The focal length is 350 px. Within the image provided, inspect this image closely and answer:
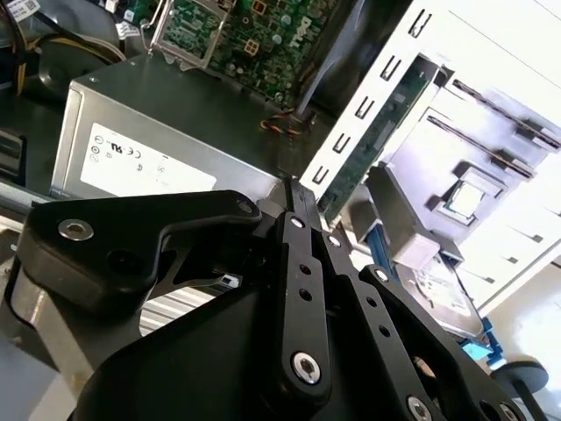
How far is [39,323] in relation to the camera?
0.069 metres

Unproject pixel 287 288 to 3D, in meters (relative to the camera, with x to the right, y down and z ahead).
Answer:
(0.002, 0.018, 0.080)

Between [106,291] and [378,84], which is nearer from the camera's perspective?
[106,291]

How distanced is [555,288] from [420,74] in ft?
5.837

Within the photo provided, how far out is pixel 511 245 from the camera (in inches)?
17.24

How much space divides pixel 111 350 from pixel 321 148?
151 mm

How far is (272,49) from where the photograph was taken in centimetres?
30.9

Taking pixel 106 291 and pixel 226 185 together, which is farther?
pixel 226 185

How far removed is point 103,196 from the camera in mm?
230

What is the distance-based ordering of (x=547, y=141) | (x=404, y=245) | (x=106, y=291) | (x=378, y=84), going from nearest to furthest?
1. (x=106, y=291)
2. (x=378, y=84)
3. (x=404, y=245)
4. (x=547, y=141)

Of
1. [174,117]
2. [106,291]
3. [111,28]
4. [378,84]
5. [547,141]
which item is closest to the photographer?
[106,291]

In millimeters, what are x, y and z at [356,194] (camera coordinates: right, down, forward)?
(87, -18, 394)

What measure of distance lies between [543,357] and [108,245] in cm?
239.9

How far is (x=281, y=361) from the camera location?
6.0 cm

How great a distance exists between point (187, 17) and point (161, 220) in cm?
27.5

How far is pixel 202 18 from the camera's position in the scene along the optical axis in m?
0.297

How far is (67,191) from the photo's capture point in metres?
0.227

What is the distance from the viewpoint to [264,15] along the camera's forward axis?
11.64 inches

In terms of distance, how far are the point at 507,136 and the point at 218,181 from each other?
0.309 meters

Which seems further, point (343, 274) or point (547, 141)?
point (547, 141)

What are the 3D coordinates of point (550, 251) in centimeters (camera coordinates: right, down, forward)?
(34.9, 5.3, 44.2)

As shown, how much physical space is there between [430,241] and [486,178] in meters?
0.164

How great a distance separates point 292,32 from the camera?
0.993 feet
